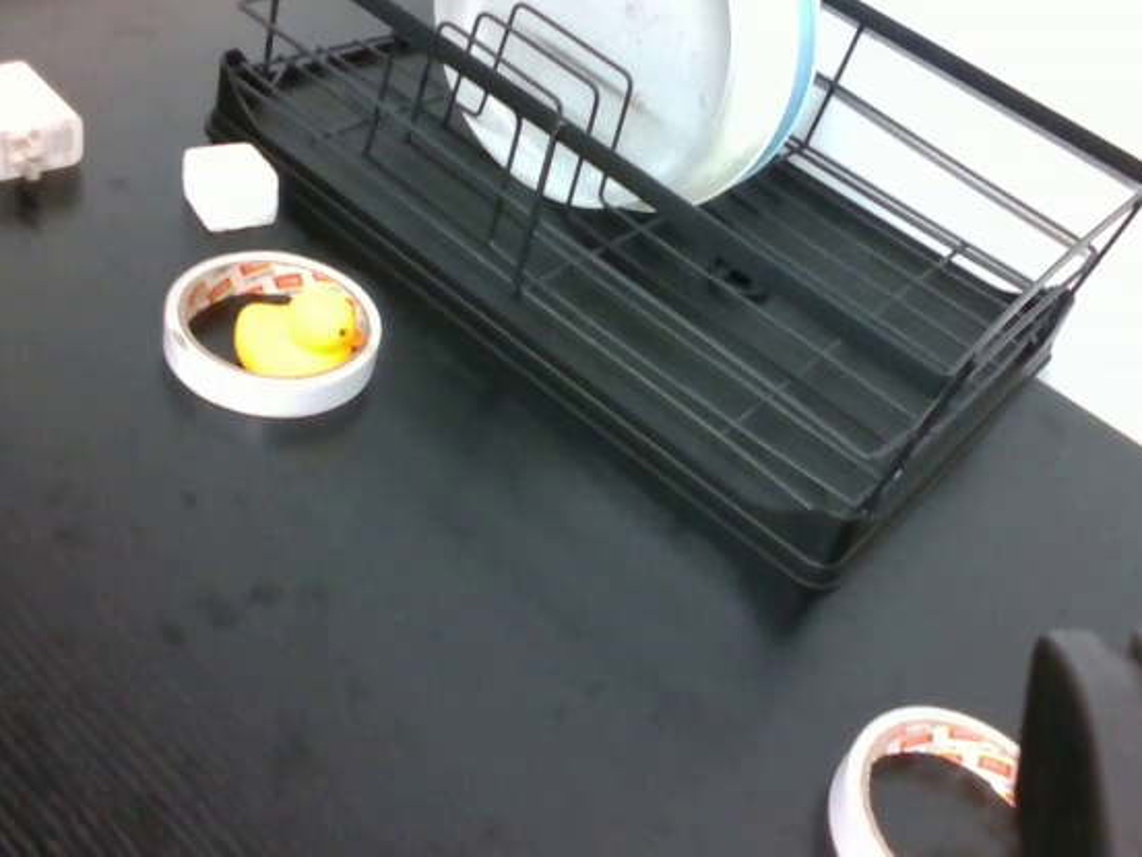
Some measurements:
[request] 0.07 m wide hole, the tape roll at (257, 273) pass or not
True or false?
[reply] False
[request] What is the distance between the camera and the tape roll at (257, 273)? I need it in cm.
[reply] Around 58.4 cm
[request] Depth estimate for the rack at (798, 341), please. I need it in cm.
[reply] Around 67.8 cm
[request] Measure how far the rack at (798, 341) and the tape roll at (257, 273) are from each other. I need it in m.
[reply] Around 0.283 m
